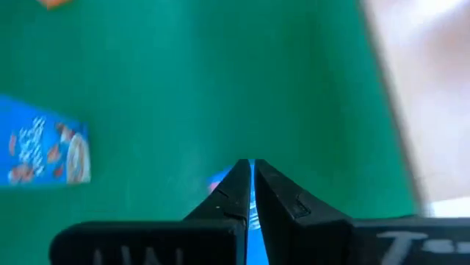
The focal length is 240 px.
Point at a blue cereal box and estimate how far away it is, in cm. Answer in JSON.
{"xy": [45, 153], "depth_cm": 22.6}
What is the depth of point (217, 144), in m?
0.303
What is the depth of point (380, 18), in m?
0.172
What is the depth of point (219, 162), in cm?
29.9
